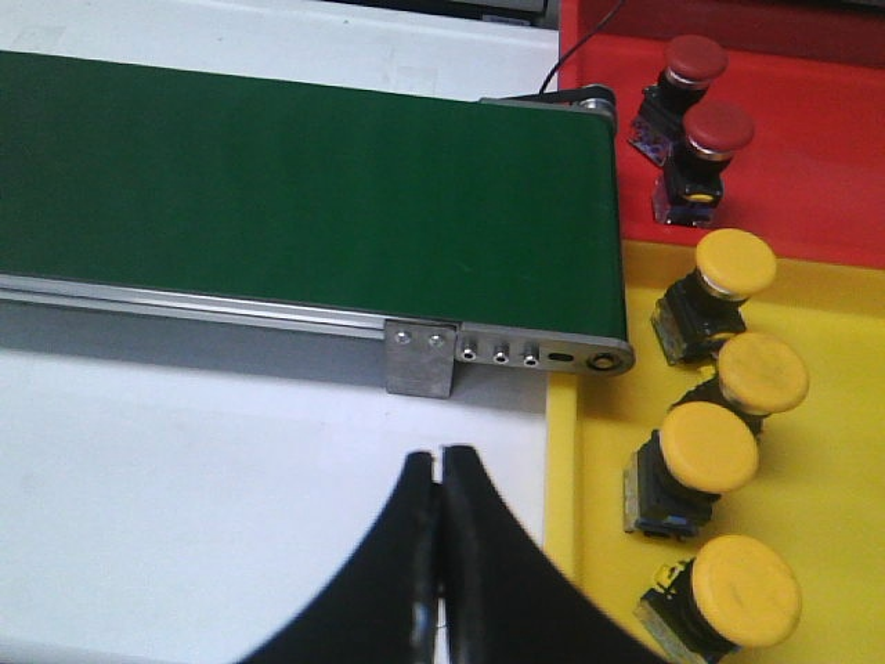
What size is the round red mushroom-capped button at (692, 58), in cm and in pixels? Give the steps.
Physical size: about 3.7 cm
Endpoints: (665, 58), (728, 58)
Apparent size = 728 - 665 = 63 px
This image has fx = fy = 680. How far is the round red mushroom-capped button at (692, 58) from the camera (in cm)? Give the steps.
Distance = focal length * physical size / apparent size = 680 * 3.7 / 63 = 39.9 cm
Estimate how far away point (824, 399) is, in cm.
37.3
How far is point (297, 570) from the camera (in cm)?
31.0
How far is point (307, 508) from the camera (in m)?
0.326
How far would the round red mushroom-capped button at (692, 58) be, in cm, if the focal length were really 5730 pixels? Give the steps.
Distance = focal length * physical size / apparent size = 5730 * 3.7 / 63 = 336.5 cm
